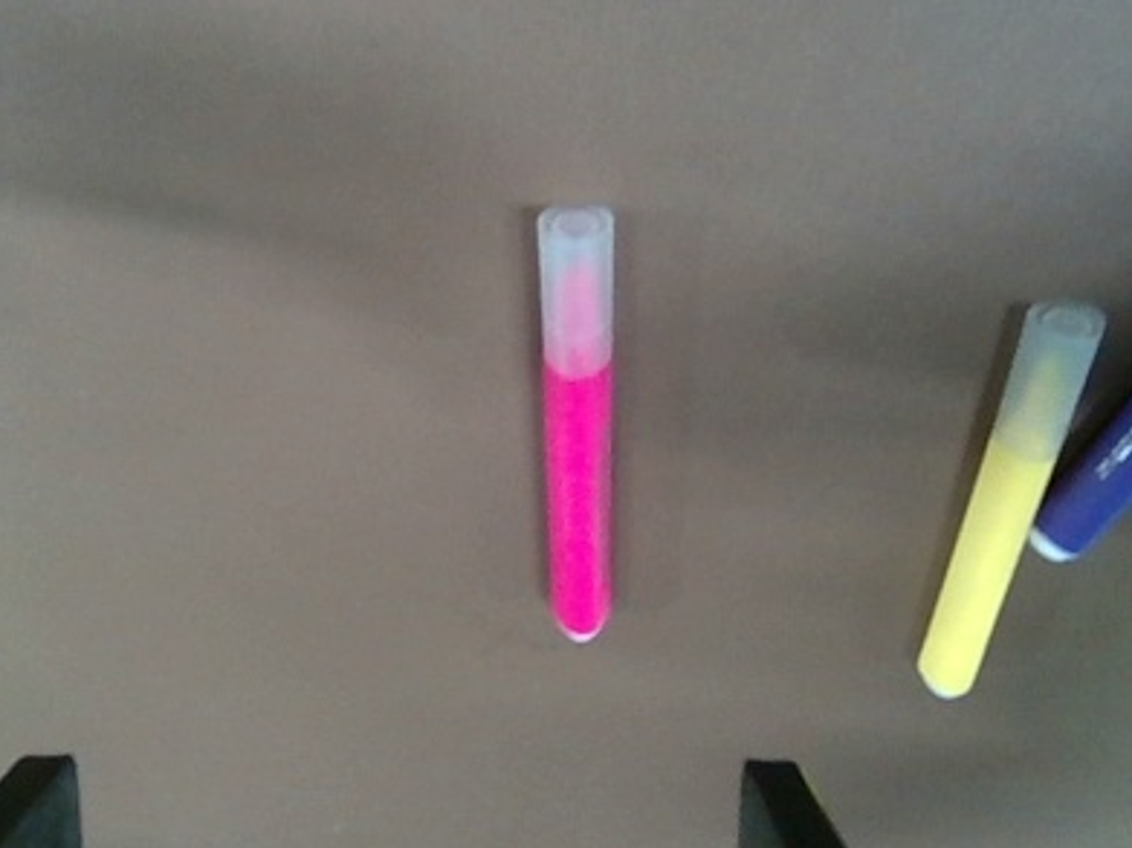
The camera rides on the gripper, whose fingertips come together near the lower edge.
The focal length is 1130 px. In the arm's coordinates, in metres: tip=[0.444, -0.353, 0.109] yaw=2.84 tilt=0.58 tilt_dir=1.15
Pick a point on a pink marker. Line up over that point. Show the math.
Pink marker: at (577, 467)
Spot straight below the gripper: (470, 361)
Error right in the picture ≈ 0.026 m
Error up in the picture ≈ -0.026 m
Picture right, in the arm's axes = (cos(yaw), sin(yaw)) = (cos(2.84), sin(2.84)) = (-0.955, 0.297)
Picture up, in the arm's axes = (-sin(yaw), cos(yaw)) = (-0.297, -0.955)
Move = error right × picture right + error up × picture up = 0.026 × (-0.955, 0.297) + (-0.026) × (-0.297, -0.955) = (-0.017, 0.033) m
Goal = tip + move = (0.444, -0.353) + (-0.017, 0.033) = (0.427, -0.320) m
Distance to move = √((-0.017)² + 0.033²) = 0.037 m
Lined up before moving (within 0.02 m)? 0.037 ≥ 0.02, so no
